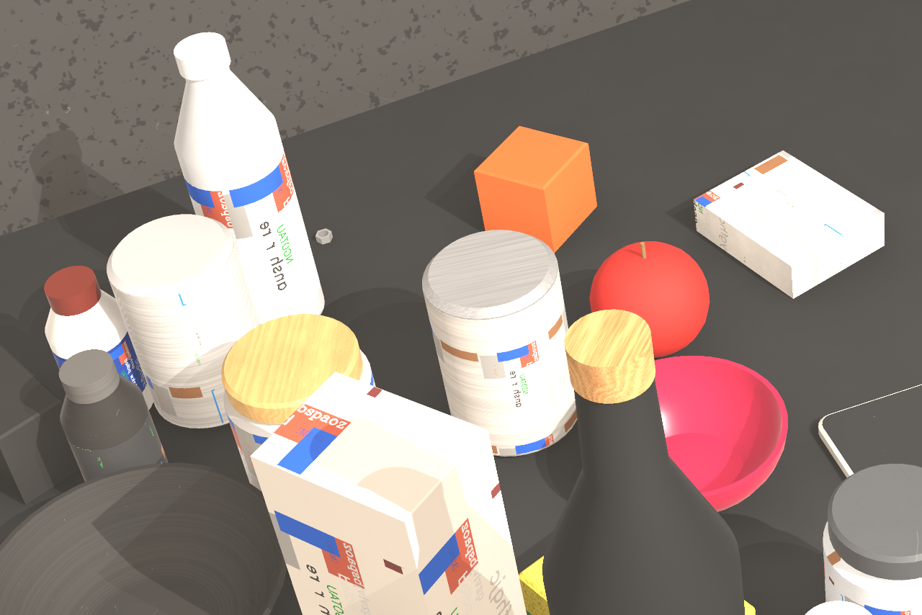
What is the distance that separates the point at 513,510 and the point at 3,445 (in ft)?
0.952

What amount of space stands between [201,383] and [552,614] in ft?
1.325

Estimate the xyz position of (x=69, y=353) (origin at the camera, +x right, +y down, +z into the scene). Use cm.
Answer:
(-22.7, 2.7, 105.2)

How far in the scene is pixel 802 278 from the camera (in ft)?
3.529

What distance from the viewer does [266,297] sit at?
110.7cm

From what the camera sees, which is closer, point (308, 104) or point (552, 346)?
point (552, 346)

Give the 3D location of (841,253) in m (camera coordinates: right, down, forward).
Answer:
(0.228, -0.033, 1.085)

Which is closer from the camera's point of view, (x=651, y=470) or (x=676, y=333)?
(x=651, y=470)

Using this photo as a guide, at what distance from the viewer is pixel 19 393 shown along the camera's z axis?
104.5cm

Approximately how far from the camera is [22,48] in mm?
1234

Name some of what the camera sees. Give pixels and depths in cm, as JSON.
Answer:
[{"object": "bottle", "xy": [243, 179], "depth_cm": 105.3}, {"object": "nut", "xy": [323, 236], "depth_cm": 120.5}]

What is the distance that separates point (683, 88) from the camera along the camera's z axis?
1271 mm

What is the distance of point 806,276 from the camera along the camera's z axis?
1077mm

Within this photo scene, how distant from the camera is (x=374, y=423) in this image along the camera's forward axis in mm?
811

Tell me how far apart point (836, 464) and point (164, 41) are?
1.877 ft

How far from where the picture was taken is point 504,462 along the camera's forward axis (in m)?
1.015

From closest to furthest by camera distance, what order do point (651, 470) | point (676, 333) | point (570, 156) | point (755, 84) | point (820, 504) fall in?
point (651, 470) → point (820, 504) → point (676, 333) → point (570, 156) → point (755, 84)

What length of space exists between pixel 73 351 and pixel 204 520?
138mm
